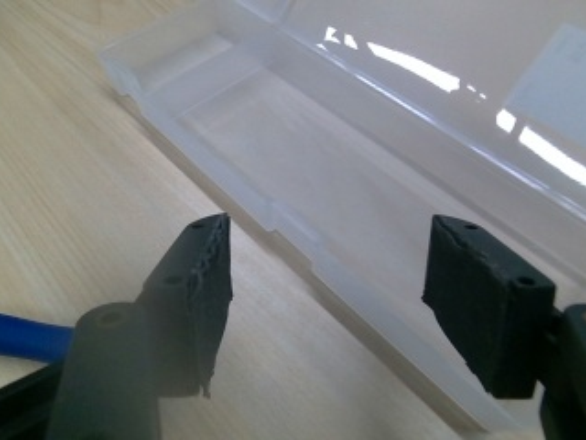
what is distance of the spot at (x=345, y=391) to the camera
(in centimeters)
approx. 11.9 cm

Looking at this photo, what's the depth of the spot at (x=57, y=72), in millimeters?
approx. 200 mm

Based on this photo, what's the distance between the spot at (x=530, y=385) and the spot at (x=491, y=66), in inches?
approx. 7.1 in

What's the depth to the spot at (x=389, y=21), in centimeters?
approx. 22.4 cm

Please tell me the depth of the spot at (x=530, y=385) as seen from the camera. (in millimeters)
approx. 71 mm

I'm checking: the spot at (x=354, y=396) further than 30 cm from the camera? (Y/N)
N

